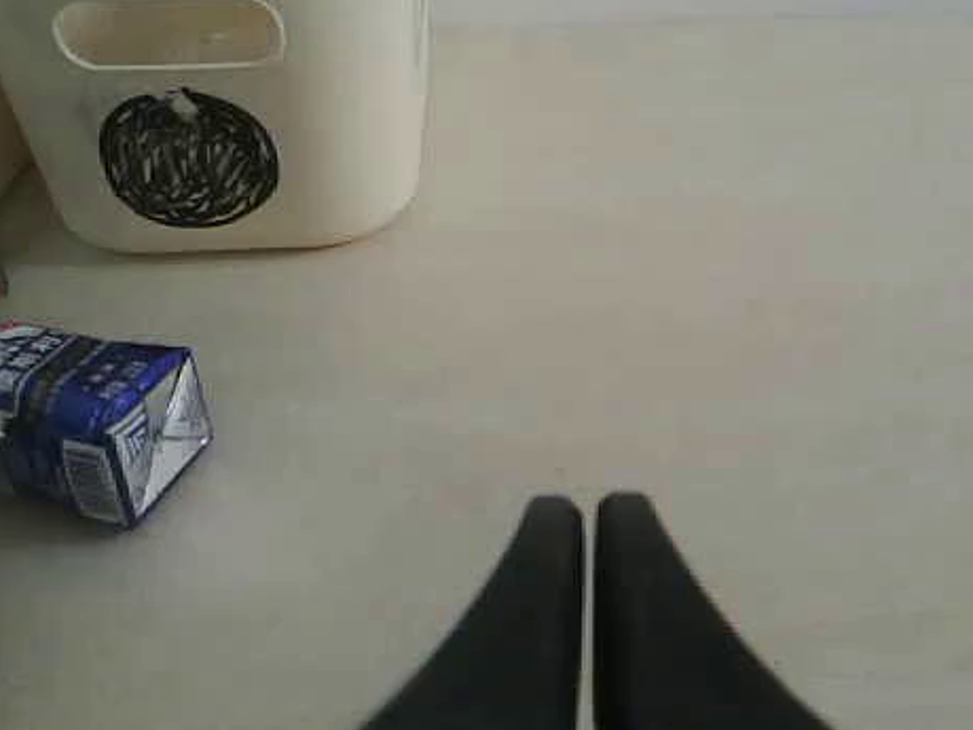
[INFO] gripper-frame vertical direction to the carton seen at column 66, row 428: down
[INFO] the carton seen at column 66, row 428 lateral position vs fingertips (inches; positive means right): -6.2
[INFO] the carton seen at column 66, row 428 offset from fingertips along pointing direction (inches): 7.1
